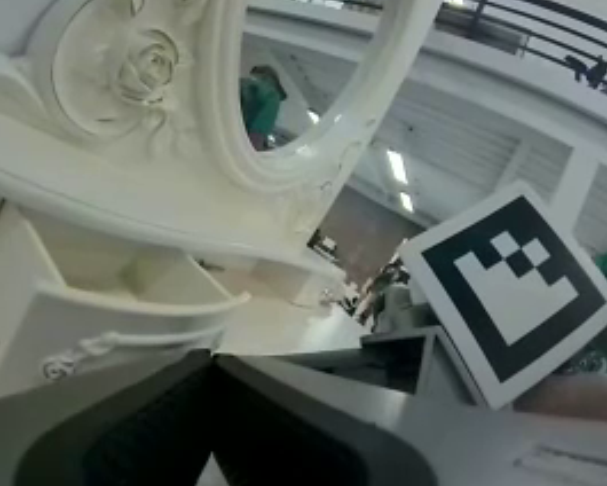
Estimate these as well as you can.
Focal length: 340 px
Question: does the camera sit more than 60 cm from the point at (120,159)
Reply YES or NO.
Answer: NO

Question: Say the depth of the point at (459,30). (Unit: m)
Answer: 2.965 m.

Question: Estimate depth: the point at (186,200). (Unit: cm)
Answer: Looks like 41.2 cm.

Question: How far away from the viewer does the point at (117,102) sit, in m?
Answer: 0.257 m or so.

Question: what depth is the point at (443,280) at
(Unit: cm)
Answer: Approximately 12.1 cm.

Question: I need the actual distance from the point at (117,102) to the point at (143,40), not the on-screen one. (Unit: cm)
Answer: My estimate is 6.0 cm.

